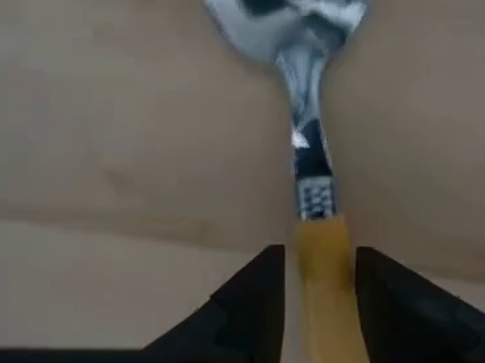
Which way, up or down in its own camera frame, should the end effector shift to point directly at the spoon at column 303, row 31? Up
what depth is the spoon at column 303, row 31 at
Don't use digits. Four inches
